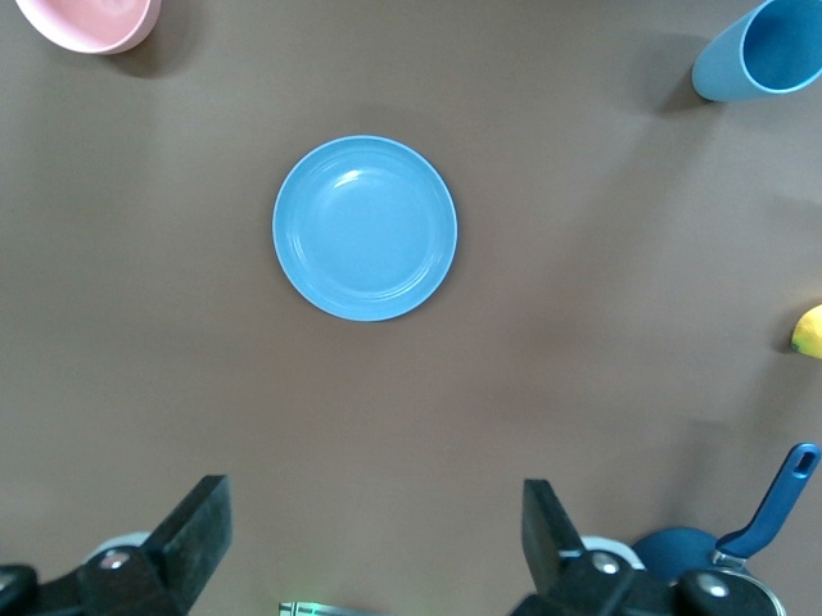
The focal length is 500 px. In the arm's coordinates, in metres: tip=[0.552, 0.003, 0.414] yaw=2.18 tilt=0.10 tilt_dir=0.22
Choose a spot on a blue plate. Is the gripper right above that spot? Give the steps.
Blue plate: at (365, 227)
Going straight down, the gripper lands at: (414, 289)
Offset right in the picture ≈ -0.053 m
Offset up in the picture ≈ 0.069 m
Picture right, in the arm's axes = (cos(yaw), sin(yaw)) = (cos(2.18), sin(2.18)) = (-0.572, 0.820)
Picture up, in the arm's axes = (-sin(yaw), cos(yaw)) = (-0.820, -0.572)
Move = offset right × picture right + offset up × picture up = -0.053 × (-0.572, 0.820) + 0.069 × (-0.820, -0.572) = (-0.026, -0.083) m
New position = tip + move = (0.552, 0.003) + (-0.026, -0.083) = (0.526, -0.080) m
Length of the move = √((-0.026)² + (-0.083)²) = 0.087 m
Lined up (within 0.02 m)? 0.087 ≥ 0.02, so no
